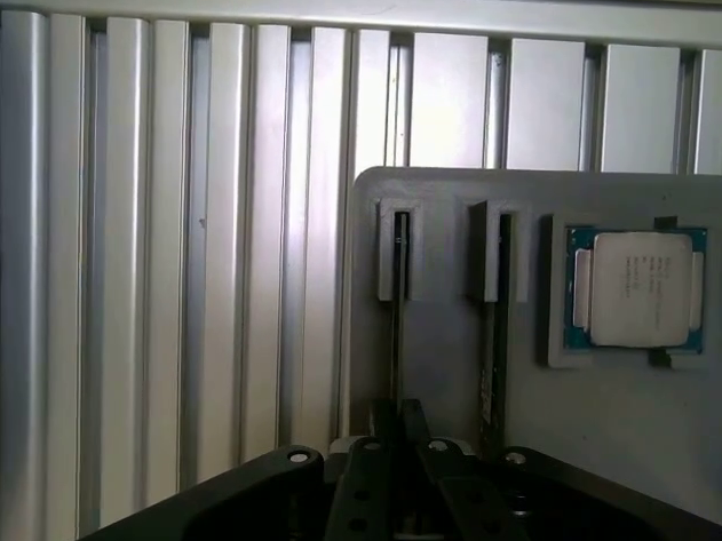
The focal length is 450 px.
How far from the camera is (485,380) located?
169mm

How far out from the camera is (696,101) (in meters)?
0.186

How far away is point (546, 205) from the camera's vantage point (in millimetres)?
176

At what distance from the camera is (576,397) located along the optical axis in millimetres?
179

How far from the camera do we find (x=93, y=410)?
181 mm

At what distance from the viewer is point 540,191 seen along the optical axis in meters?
0.176

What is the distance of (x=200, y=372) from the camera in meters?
0.183

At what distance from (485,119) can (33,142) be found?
0.181 m

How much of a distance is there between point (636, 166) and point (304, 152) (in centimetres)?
13.6

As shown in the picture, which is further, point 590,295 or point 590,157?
point 590,157

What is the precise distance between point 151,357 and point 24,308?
5.4cm

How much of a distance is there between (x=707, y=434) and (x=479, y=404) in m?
0.096

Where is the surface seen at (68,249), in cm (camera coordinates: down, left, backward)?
(-0.8, 11.7, -17.9)

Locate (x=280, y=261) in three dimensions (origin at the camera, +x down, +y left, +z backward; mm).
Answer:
(-4, 32, -182)

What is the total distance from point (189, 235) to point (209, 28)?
83 mm

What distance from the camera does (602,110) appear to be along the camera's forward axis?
0.604ft

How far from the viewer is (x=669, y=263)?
0.165m

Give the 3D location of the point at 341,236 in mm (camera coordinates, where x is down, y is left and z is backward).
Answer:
(-14, 8, -182)

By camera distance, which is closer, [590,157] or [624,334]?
[624,334]

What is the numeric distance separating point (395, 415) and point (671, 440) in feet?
0.411
